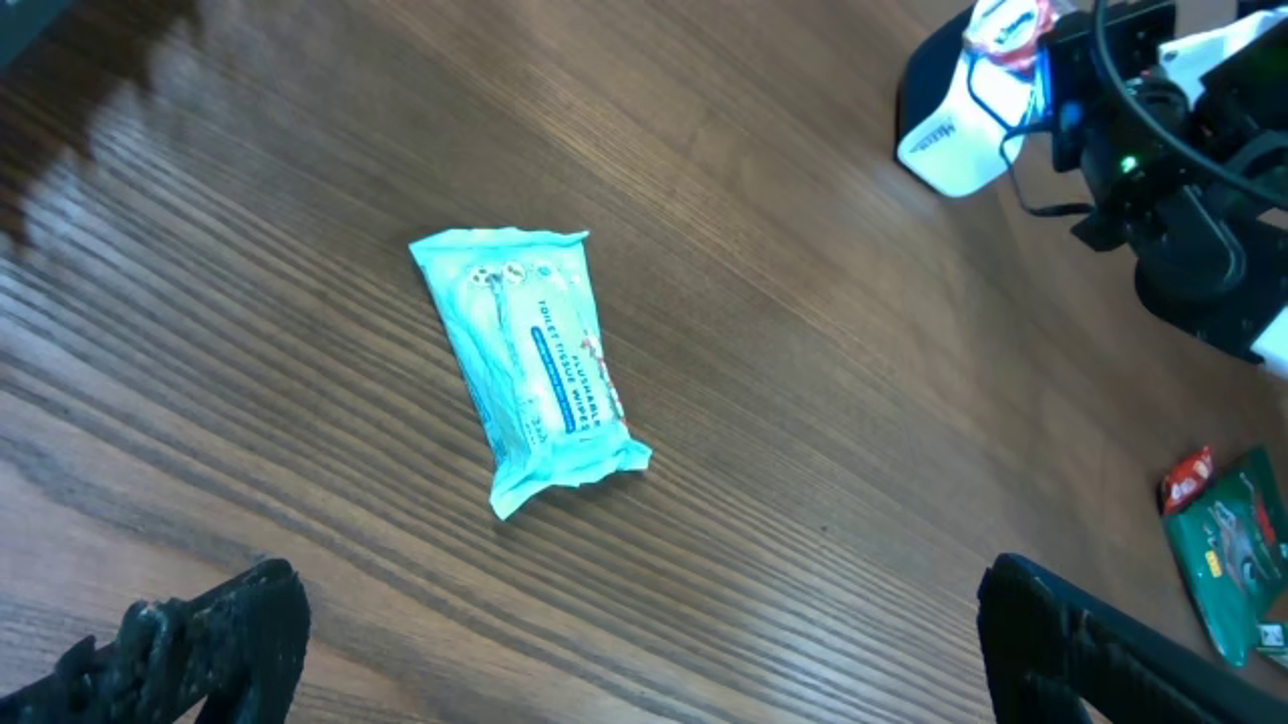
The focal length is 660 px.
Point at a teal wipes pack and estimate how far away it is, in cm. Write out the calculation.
Location: (508, 274)
Edges: (495, 230), (576, 485)
Size in the image = sqrt((576 - 495)^2 + (485 - 230)^2) = 268 px
True size: about 11.9 cm
Distance from the camera = focal length * true size / size in the image = 660 * 11.9 / 268 = 29.3 cm
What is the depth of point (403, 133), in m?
0.307
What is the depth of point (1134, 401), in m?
0.646
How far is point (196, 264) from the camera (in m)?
0.248
